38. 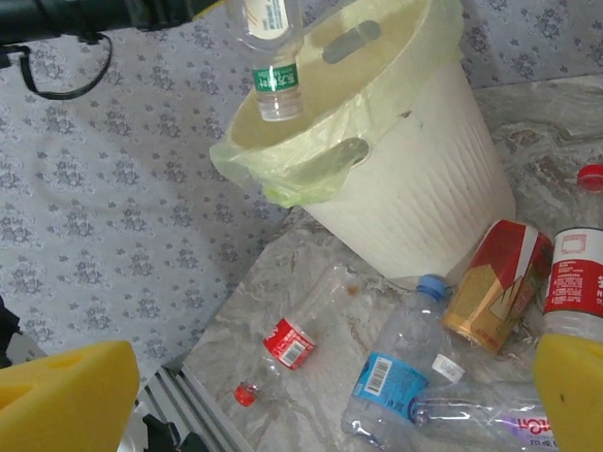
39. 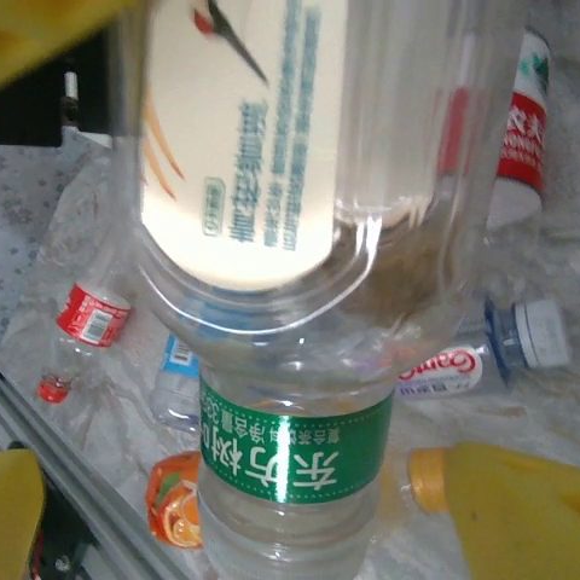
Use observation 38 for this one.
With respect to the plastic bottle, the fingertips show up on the left side of the frame.
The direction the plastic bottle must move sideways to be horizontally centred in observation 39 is left.
